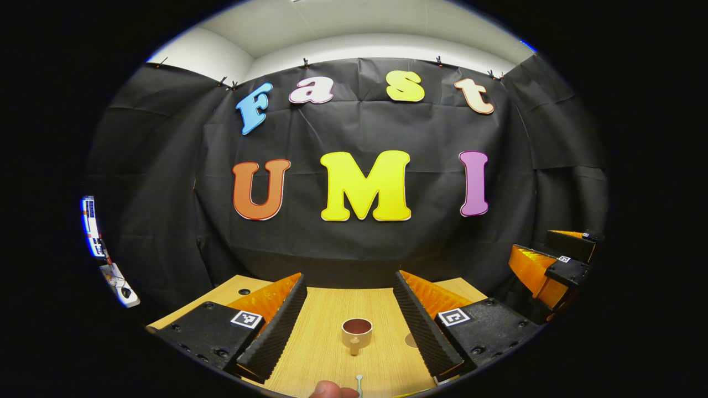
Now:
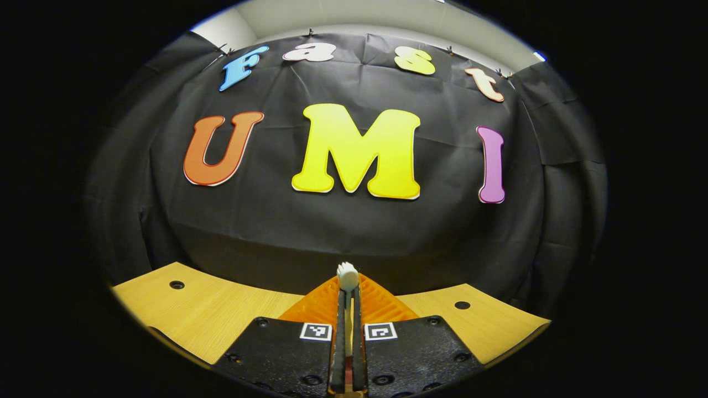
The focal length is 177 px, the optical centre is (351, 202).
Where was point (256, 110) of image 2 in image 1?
[283, 157]
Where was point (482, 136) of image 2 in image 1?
[464, 161]
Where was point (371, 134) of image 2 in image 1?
[372, 175]
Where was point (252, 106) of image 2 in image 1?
[278, 153]
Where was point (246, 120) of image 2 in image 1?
[277, 167]
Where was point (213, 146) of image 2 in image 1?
[256, 189]
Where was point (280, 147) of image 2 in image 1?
[308, 189]
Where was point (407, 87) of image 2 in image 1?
[400, 120]
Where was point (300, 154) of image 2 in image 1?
[324, 195]
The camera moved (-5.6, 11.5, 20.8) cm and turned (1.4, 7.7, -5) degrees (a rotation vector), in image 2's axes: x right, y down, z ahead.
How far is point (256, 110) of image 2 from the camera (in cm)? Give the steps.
In image 1: (283, 157)
Lens distortion: too large to triangulate
Depth by eye ≈ 43.4 cm
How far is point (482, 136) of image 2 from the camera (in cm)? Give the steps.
In image 1: (464, 161)
Lens distortion: too large to triangulate
Depth by eye ≈ 44.5 cm
